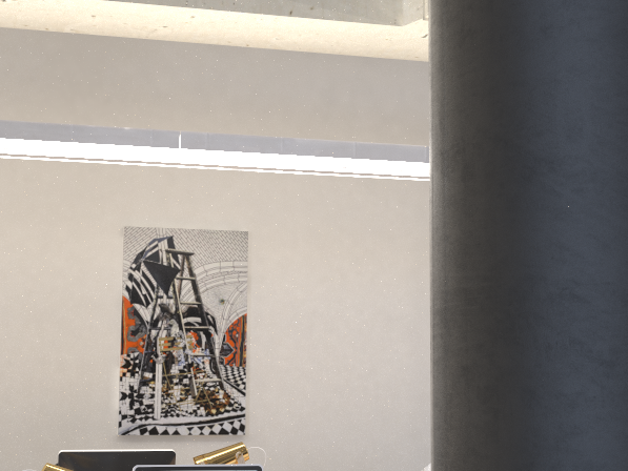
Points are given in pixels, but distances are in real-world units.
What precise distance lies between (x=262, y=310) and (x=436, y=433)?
429 centimetres

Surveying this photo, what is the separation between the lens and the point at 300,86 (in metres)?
5.73

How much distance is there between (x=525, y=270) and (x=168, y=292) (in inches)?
172

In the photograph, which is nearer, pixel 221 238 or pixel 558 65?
pixel 558 65

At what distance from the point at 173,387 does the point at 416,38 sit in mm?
2348

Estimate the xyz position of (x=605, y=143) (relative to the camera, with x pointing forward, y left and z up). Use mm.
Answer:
(1069, -323, 102)

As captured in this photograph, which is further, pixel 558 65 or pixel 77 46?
pixel 77 46

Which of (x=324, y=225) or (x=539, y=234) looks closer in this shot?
(x=539, y=234)

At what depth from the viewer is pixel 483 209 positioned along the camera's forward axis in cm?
116

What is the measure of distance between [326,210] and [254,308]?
748mm

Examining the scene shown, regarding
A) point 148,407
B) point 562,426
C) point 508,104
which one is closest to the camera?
point 562,426

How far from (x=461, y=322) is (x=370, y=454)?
4564mm

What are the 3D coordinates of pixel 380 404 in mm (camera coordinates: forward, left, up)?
(5634, -396, -1016)

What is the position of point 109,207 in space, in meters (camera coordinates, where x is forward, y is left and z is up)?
(5.33, 1.18, 0.16)

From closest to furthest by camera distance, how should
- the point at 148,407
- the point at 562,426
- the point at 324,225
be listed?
the point at 562,426, the point at 148,407, the point at 324,225

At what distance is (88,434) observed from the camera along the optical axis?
515cm

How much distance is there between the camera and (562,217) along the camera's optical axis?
108 cm

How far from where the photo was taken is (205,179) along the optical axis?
5504 millimetres

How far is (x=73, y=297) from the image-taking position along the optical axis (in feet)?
17.1

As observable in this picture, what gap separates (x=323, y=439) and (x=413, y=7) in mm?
2598

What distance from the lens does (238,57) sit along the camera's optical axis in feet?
18.5

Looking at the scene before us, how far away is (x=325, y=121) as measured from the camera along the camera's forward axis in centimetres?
575

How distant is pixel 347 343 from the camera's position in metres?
5.62
